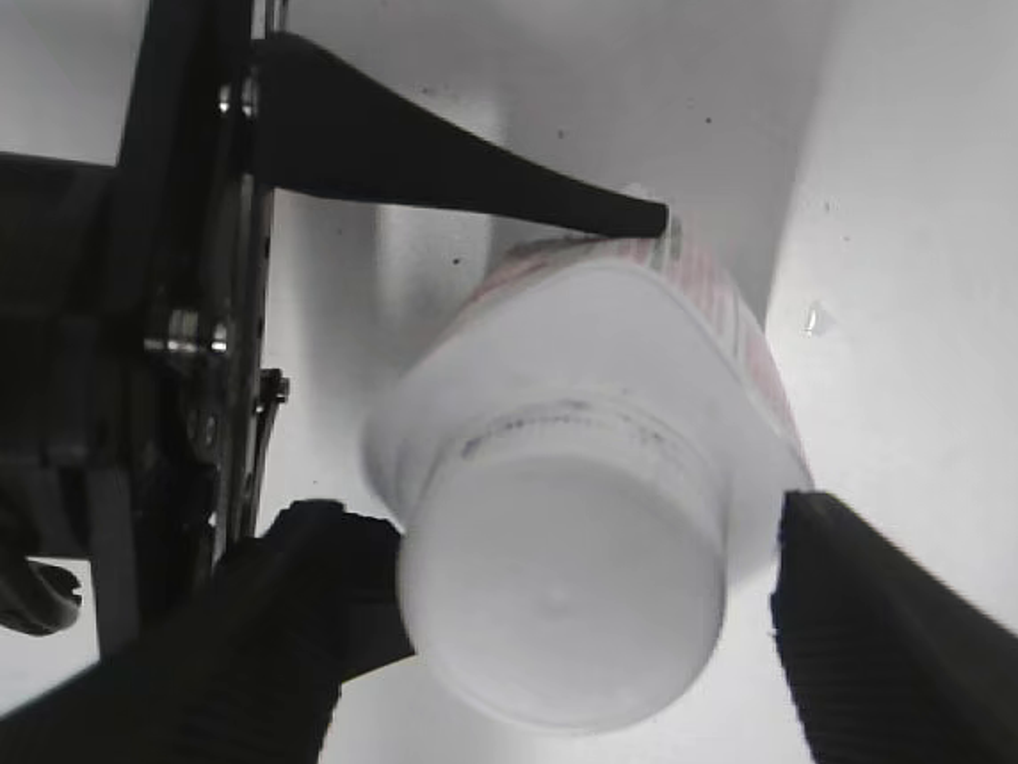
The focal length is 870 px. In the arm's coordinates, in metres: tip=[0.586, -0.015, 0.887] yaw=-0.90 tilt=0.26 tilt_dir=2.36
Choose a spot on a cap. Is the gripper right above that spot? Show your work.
Cap: pixel (561, 597)
Where the gripper would land: (565, 559)
Offset right in the image: about 0.003 m
Offset up in the image: about 0.005 m (measured in the arm's xy plane; from this camera angle, the point appears below the landing spot)
Image right, in the arm's axes = (cos(yaw), sin(yaw)) = (cos(-0.90), sin(-0.90)) = (0.622, -0.783)
Image up, in the arm's axes = (-sin(yaw), cos(yaw)) = (0.783, 0.622)
Move = offset right * image right + offset up * image up = 0.003 * (0.622, -0.783) + 0.005 * (0.783, 0.622) = (0.006, 0.001) m
New position = tip + move = (0.586, -0.015) + (0.006, 0.001) = (0.592, -0.014) m
Length of the move = sqrt(0.006^2 + 0.001^2) = 0.006 m
Lined up (within 0.02 m)? 0.006 < 0.02, so yes
